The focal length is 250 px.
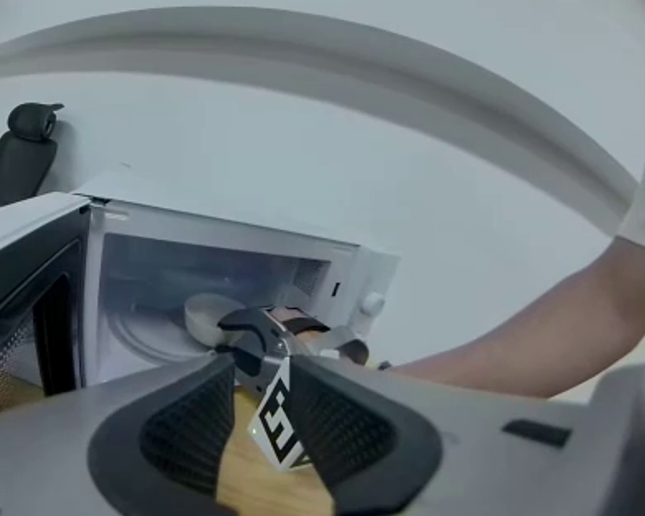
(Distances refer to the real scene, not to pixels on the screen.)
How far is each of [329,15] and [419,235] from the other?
0.639m

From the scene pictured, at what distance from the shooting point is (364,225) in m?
0.735

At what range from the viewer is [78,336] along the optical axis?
145 mm

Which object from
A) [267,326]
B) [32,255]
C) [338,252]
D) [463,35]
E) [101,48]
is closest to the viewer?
[32,255]

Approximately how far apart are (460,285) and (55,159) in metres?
1.657

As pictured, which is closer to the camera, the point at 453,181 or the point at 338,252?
the point at 338,252

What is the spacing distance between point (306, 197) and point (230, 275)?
12.80 inches

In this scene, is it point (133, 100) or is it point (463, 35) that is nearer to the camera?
point (463, 35)

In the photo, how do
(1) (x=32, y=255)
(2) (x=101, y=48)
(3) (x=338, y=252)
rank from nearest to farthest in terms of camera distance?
1. (1) (x=32, y=255)
2. (3) (x=338, y=252)
3. (2) (x=101, y=48)

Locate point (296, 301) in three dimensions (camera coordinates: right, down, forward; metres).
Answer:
(-0.041, 0.072, 0.407)

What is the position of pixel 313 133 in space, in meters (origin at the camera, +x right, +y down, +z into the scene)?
(-0.016, -0.361, 0.675)

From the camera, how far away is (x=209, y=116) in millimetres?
652

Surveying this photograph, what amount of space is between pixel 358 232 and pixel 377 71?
487 millimetres

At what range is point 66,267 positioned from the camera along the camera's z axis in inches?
4.25

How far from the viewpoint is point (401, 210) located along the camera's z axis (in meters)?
0.728

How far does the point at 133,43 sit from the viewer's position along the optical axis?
1.861 feet

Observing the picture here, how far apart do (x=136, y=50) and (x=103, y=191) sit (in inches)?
37.64

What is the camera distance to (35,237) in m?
0.064

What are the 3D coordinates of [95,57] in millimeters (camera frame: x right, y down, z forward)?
(-902, -842, 561)

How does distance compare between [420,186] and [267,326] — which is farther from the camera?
[420,186]

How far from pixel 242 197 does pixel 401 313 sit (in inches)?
24.06

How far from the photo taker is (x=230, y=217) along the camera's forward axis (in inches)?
9.24

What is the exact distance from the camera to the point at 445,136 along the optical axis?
0.683 meters
